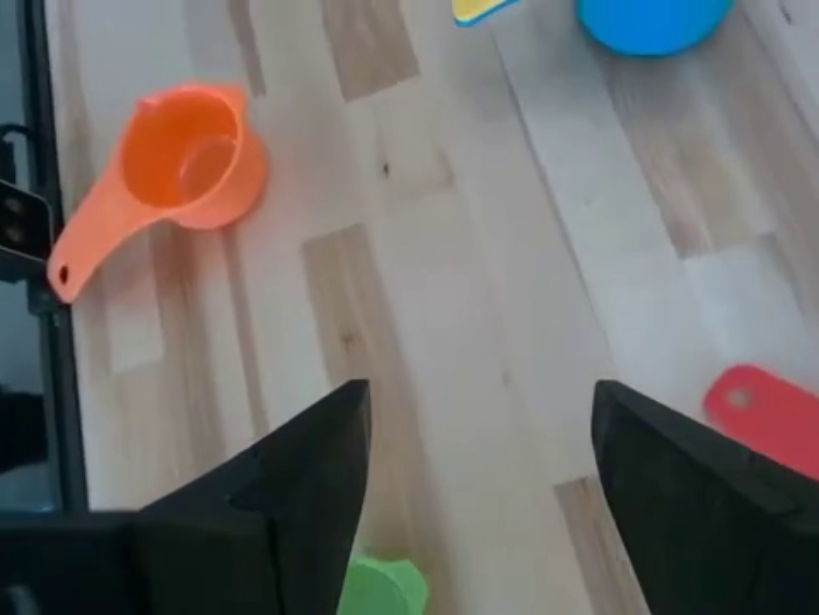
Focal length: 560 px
Turn the picture a quarter turn counterclockwise: would the green cup at 384,590 be above or below the red-orange measuring cup at 183,176? above
If a cursor moved straight across the picture from left to right, would it pass the red-orange measuring cup at 183,176 before the green cup at 384,590? yes
